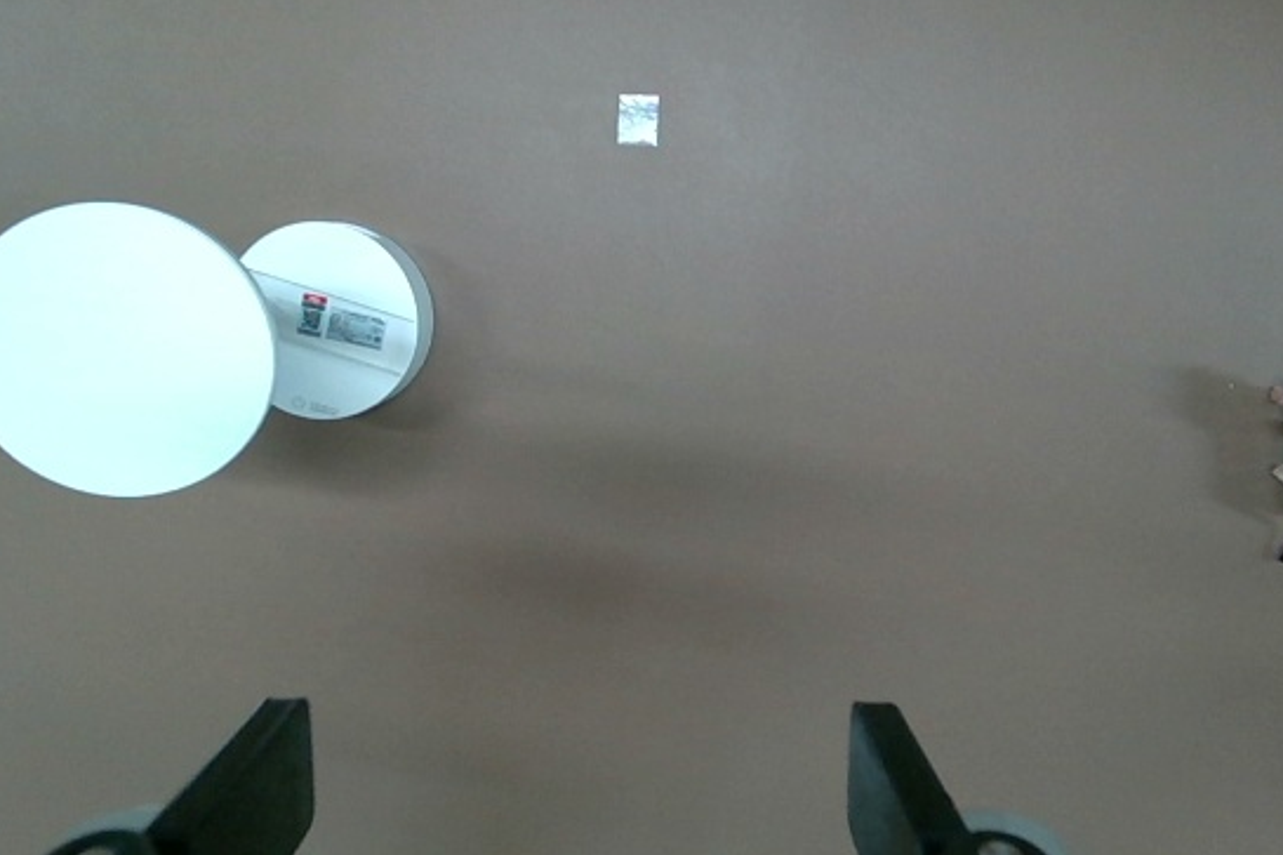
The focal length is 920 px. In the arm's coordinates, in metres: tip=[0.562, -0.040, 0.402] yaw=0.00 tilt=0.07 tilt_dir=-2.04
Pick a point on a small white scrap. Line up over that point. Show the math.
Small white scrap: at (641, 118)
Going straight down, the gripper lands at: (645, 378)
Gap right in the picture ≈ 0.000 m
Gap up in the picture ≈ 0.157 m
Picture right, in the arm's axes = (cos(yaw), sin(yaw)) = (cos(0.00), sin(0.00)) = (1.000, 0.000)
Picture up, in the arm's axes = (-sin(yaw), cos(yaw)) = (0.000, 1.000)
Move = gap right · picture right + gap up · picture up = 0.000 · (1.000, 0.000) + 0.157 · (0.000, 1.000) = (0.000, 0.157) m
New position = tip + move = (0.562, -0.040) + (0.000, 0.157) = (0.562, 0.117) m
Length of the move = √(0.000² + 0.157²) = 0.157 m
Lined up already (within 0.02 m)? 0.157 ≥ 0.02, so no
